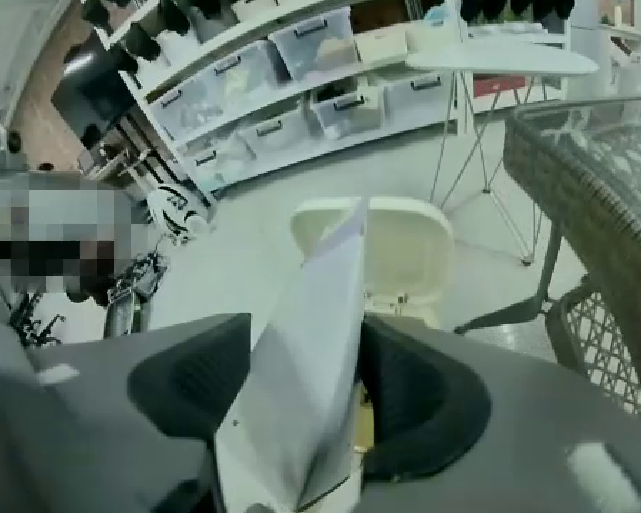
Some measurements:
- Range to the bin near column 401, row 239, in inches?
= 8.1
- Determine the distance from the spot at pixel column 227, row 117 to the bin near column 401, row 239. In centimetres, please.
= 135.4
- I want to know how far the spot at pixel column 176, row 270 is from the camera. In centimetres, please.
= 127.6
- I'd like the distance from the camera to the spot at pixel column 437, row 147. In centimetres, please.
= 113.9
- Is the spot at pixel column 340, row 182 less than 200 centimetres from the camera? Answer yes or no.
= yes
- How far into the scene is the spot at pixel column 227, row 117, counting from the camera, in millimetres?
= 1067
